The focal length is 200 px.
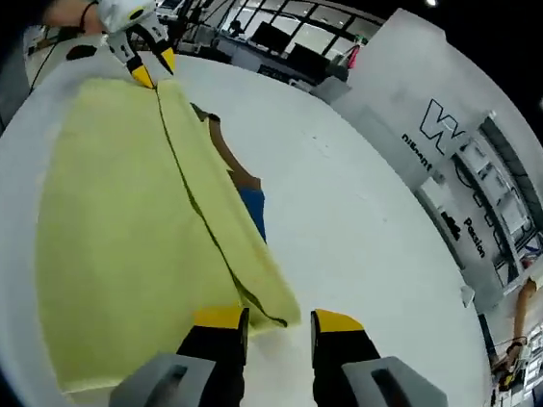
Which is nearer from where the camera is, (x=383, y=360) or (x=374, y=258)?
(x=383, y=360)

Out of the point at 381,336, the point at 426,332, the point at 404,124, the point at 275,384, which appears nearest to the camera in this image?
the point at 275,384

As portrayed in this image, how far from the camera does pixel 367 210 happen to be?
0.328 metres

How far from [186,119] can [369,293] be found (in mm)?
298

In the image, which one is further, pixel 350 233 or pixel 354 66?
pixel 354 66

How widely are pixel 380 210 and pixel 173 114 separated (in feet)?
1.293

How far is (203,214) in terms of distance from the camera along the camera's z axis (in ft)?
0.494

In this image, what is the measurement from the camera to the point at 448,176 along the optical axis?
166.9 centimetres

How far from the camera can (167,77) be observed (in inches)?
11.97

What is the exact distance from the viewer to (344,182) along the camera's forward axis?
349 mm

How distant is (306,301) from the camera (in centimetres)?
15.0

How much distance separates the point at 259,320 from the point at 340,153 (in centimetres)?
42.9

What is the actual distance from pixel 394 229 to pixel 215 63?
28.06 inches

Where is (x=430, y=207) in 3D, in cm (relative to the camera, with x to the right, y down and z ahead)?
(141.1, 0.7, 140.0)

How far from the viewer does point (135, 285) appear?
9.6cm

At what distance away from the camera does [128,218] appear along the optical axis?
119mm

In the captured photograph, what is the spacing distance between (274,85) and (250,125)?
18.42 inches

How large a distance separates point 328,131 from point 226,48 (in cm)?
243.6

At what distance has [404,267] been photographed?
279 mm

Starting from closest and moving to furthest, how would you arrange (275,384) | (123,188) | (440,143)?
(275,384), (123,188), (440,143)

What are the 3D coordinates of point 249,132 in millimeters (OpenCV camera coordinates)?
(-33, -108, 293)

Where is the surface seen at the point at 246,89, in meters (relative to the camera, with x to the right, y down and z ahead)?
(-0.063, -0.293, 0.457)

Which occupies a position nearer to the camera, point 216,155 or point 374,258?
point 216,155
